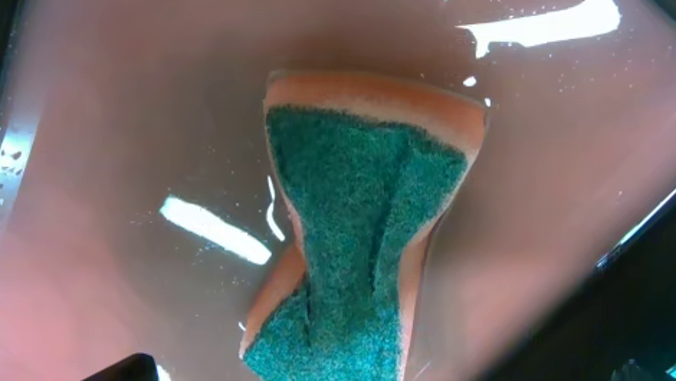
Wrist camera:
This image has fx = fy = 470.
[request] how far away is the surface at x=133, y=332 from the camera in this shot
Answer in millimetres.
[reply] 169
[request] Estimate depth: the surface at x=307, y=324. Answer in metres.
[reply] 0.13
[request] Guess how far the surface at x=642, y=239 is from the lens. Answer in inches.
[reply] 5
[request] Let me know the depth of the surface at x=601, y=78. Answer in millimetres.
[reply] 116
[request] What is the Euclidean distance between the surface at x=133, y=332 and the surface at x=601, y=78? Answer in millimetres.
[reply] 170
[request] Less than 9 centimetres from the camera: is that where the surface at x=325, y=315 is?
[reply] no
